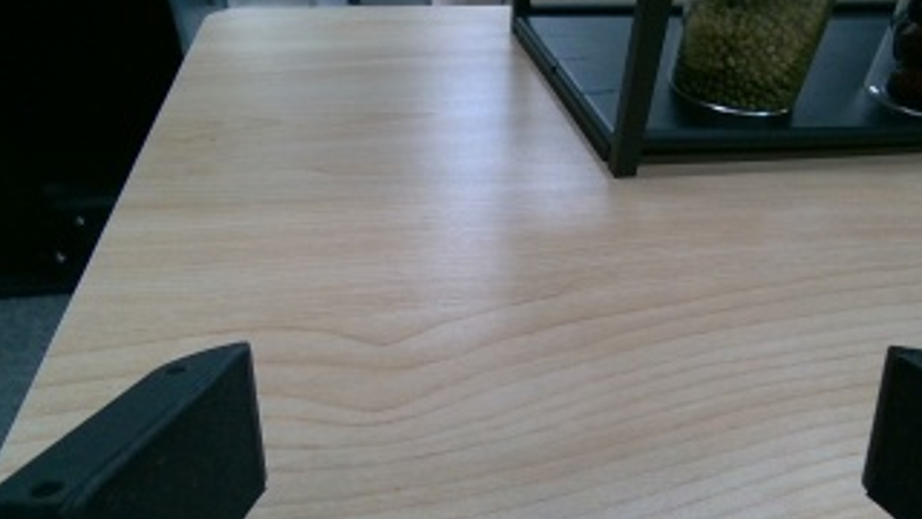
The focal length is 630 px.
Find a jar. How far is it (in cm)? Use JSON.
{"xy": [753, 18], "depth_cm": 27.3}
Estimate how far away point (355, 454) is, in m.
0.152
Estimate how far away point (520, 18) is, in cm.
39.1
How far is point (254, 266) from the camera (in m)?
0.207
